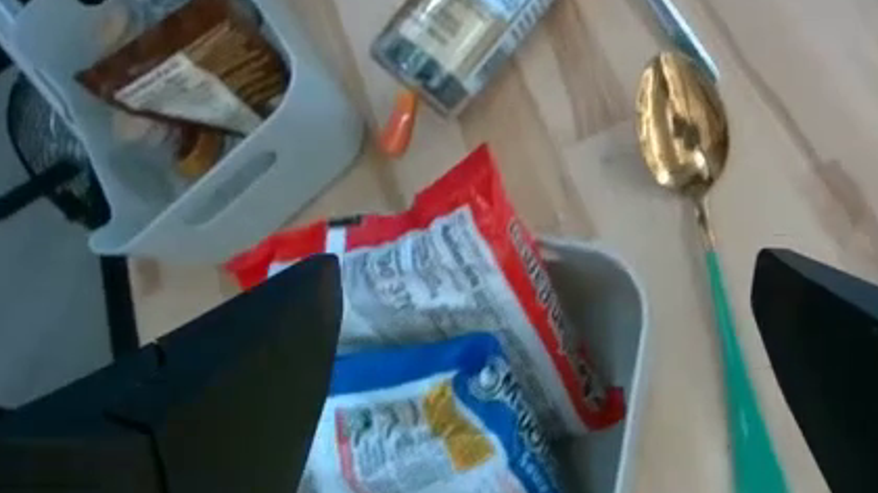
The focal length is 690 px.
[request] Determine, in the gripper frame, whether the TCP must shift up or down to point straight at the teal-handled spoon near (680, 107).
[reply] You'd move down.
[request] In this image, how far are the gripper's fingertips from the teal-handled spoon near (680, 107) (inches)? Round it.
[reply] I'd put it at 8 inches.
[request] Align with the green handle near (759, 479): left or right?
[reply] Right, as far as I can tell.
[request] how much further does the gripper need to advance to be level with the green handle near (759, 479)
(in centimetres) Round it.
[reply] Still 12 centimetres.
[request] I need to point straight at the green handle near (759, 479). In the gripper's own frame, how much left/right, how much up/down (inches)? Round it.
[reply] Move the gripper 4 inches to the right and 6 inches down.
